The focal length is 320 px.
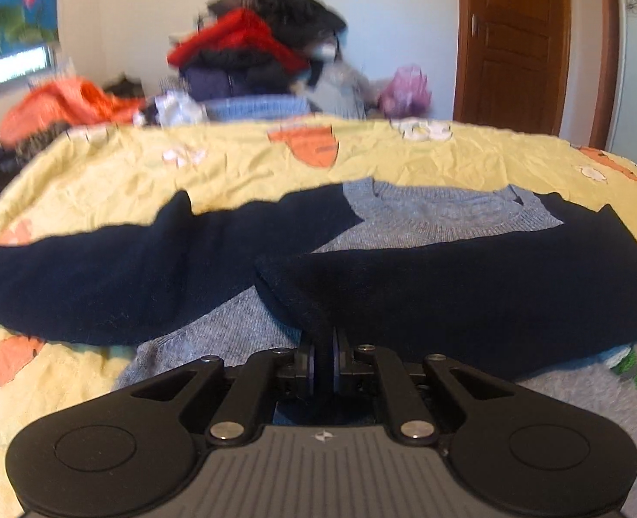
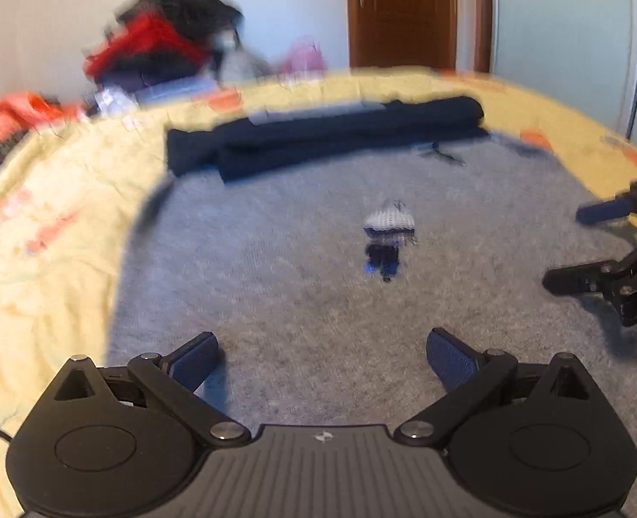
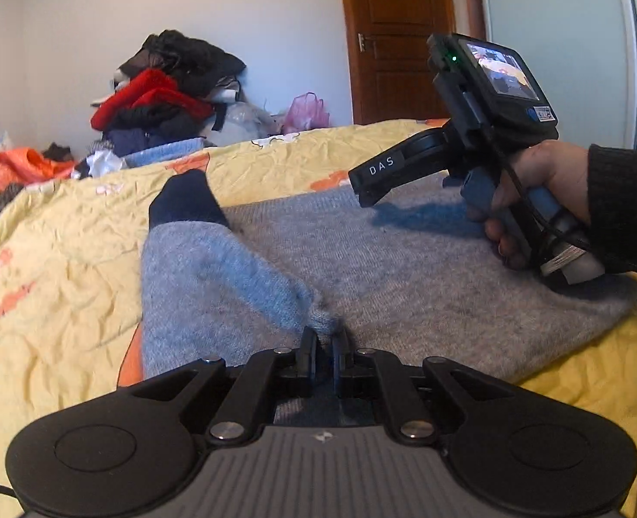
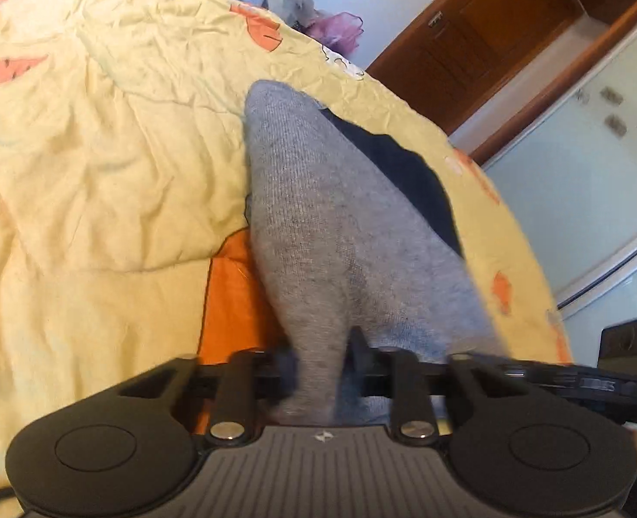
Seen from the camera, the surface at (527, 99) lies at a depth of 183cm.
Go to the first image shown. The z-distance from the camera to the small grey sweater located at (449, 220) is 26cm.
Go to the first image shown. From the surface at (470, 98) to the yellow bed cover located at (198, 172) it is 209cm.
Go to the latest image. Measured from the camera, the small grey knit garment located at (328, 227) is 15cm away.
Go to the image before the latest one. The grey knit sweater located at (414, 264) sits 21cm from the camera.
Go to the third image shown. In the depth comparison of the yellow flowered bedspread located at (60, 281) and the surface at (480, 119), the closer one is the surface at (480, 119).
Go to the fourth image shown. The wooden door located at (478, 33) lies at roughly 169cm from the camera.
